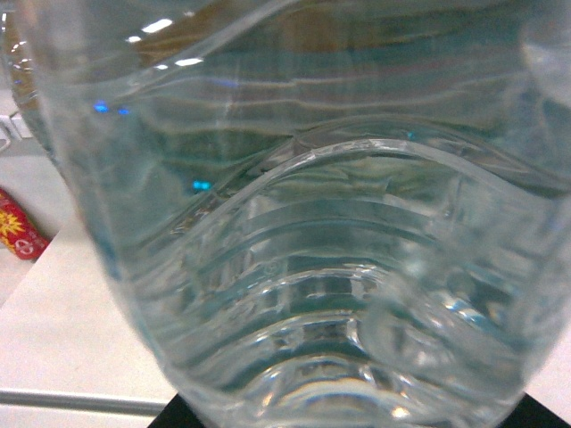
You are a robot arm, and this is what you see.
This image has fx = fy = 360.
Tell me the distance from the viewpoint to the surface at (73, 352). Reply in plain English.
Along the camera's viewing axis, the surface at (73, 352) is 245 mm out.

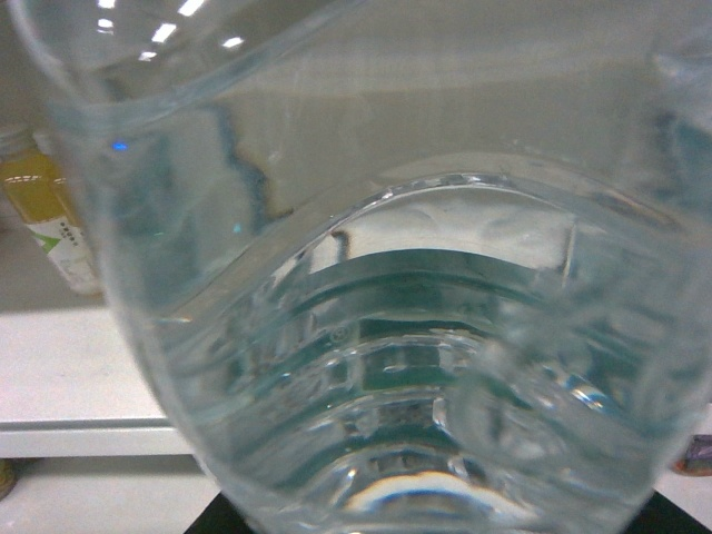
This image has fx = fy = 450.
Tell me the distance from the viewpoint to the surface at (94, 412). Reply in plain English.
Along the camera's viewing axis, the surface at (94, 412) is 368 mm out.

